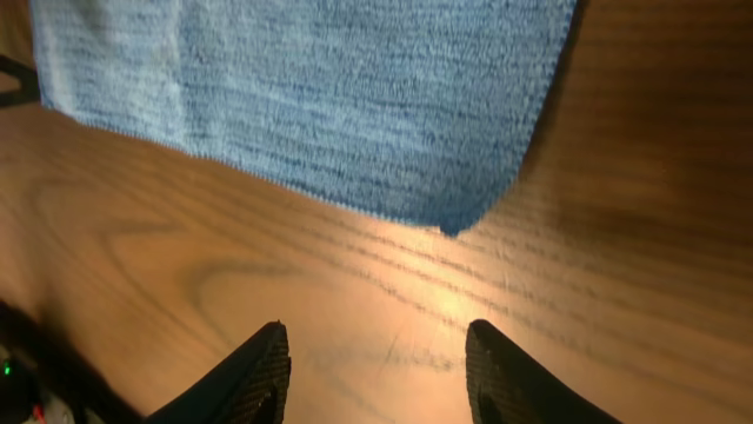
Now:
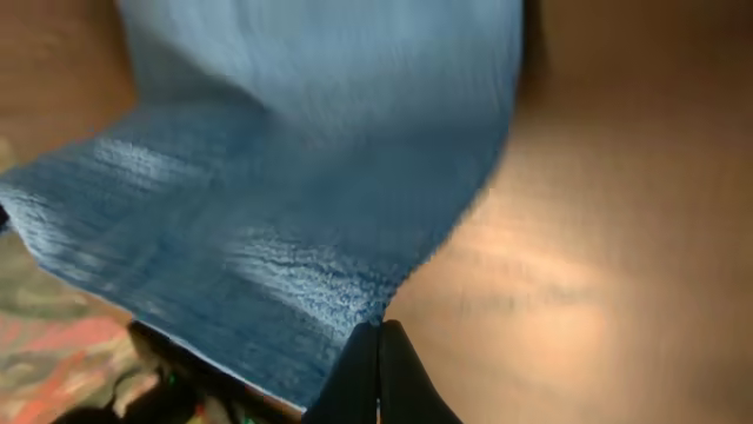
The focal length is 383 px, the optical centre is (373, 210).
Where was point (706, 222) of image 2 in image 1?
[692, 325]
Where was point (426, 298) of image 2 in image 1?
[349, 338]
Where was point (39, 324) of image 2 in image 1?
out of view
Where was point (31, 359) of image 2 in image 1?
out of view
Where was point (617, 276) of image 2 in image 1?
[576, 361]
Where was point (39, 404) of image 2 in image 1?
out of view
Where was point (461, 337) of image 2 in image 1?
[381, 389]
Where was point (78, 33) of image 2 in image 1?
out of view
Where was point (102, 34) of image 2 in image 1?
out of view
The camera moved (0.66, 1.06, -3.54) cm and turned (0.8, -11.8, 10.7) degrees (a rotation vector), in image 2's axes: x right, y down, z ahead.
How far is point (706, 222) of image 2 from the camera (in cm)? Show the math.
Same point in image 1: (692, 325)
Lens distortion: small
Corrected for the turn = (692, 325) rotated by (-0.8, 11.8, -10.7) degrees = (880, 275)
Shift in x = 880 − 706 = 174 px
Pixels from centre = 880 − 373 = 507 px
Depth = (focal length × move right − pixels from centre × move ahead) / shift = (383 × 0.66 − 507 × (-3.54)) / 174 = (252.78 − (-1794.78)) / 174 = 2047.56 / 174 = 11.8 cm
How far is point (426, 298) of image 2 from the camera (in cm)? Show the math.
Same point in image 1: (349, 338)
Lens distortion: small
Corrected for the turn = (349, 338) rotated by (-0.8, 11.8, -10.7) degrees = (453, 341)
Shift in y = 341 − 298 = 43 px
Pixels from centre = 341 − 210 = 131 px
Depth = (focal length × move down − pixels from centre × move ahead) / shift = (383 × 1.06 − 131 × (-3.54)) / 43 = (405.98 − (-463.74)) / 43 = 869.72 / 43 = 20.2 cm
